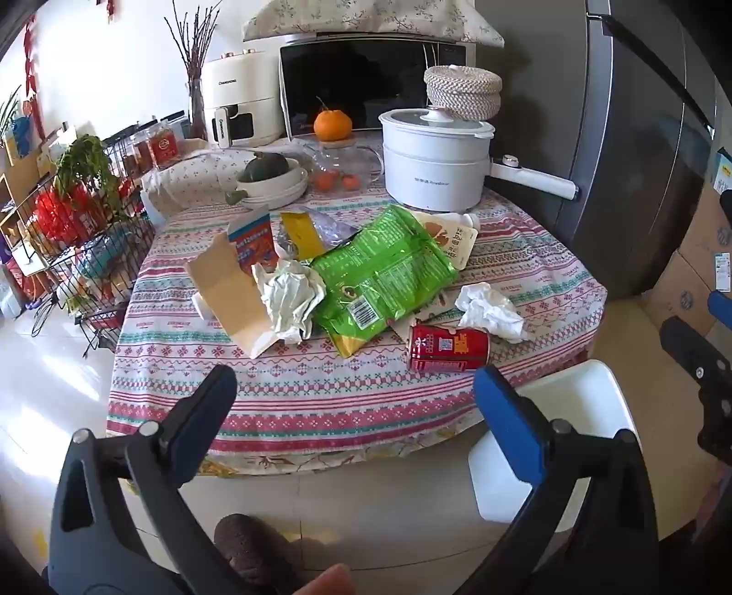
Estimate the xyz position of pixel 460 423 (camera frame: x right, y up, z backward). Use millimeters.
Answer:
(137, -174, -317)

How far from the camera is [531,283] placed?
0.38 meters

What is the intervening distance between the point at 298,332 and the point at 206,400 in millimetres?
233

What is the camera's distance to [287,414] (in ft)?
0.87

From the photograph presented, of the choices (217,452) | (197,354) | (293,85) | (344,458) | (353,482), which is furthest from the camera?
(293,85)

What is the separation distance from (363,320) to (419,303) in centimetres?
6.8

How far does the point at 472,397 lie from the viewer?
0.915 feet

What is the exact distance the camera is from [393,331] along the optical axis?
1.119 ft

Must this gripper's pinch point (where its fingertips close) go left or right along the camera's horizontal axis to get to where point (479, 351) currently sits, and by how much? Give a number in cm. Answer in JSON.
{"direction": "right", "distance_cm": 12.6}

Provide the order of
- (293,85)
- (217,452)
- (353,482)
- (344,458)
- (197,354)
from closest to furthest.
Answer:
(217,452) → (344,458) → (197,354) → (353,482) → (293,85)

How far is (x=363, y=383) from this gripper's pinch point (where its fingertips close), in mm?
174

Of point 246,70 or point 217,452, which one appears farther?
point 246,70

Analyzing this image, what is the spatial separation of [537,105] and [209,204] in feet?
2.89

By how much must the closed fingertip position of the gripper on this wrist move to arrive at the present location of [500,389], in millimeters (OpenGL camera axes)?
(51, 0, 47)

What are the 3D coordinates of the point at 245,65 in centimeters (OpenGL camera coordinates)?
(-28.0, 57.8, -51.5)

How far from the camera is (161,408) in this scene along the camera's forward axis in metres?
0.26

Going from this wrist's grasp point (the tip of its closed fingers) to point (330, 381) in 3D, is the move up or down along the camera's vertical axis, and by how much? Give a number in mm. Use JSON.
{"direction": "down", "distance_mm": 65}

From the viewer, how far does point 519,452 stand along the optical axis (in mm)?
64

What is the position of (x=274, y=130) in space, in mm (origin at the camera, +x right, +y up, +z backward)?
(-226, 446, -682)

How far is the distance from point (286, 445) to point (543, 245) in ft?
1.73

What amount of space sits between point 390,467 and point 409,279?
1.293 feet

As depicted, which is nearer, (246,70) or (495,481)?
(495,481)

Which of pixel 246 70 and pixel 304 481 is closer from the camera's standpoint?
pixel 304 481

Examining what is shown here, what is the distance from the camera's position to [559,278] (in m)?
0.38

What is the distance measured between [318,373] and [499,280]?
29.5 centimetres

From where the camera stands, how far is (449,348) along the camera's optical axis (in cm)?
26.6

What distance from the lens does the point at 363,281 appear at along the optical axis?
326 millimetres
